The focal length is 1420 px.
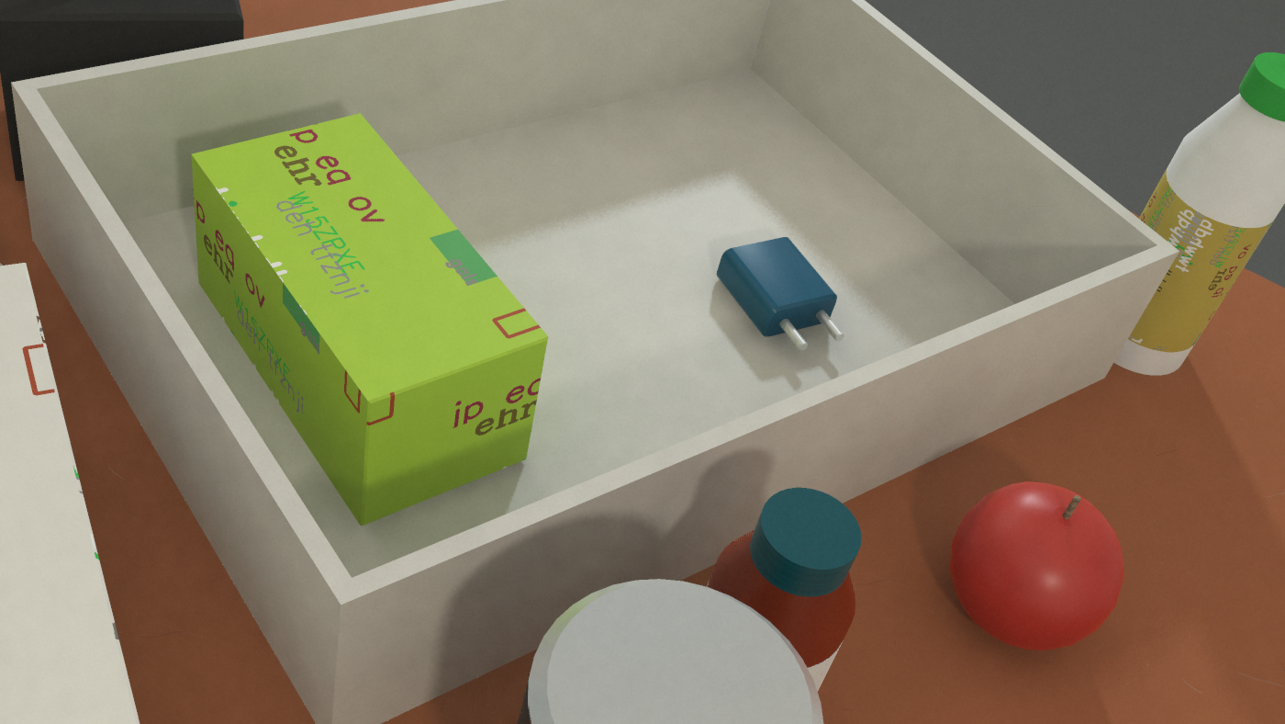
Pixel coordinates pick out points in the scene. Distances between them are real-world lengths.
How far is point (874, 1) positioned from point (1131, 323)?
7.111 ft

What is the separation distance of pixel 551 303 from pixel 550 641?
264mm

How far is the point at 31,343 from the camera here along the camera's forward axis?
0.42 meters

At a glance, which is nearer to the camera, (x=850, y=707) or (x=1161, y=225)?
(x=850, y=707)

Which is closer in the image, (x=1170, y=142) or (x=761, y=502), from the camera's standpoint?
(x=761, y=502)

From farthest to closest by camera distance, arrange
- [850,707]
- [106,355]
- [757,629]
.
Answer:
[106,355]
[850,707]
[757,629]

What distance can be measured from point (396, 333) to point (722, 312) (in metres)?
0.18

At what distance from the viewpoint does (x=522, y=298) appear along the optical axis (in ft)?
1.96

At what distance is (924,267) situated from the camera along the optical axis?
0.66m

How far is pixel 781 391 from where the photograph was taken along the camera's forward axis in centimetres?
58.6

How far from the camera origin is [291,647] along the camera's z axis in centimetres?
43.9

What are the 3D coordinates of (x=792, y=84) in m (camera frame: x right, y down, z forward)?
(0.078, -0.144, 0.737)

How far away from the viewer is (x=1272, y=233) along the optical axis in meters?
2.35

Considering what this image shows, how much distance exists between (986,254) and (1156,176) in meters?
1.91

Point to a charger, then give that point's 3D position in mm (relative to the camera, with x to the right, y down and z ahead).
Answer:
(778, 288), at (58, -31, 605)

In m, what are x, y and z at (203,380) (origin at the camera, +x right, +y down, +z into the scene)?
(-0.134, 0.006, 0.434)

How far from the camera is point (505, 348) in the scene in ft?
1.57

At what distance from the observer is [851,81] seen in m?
0.70

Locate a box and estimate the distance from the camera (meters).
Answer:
[365,313], 0.479 meters
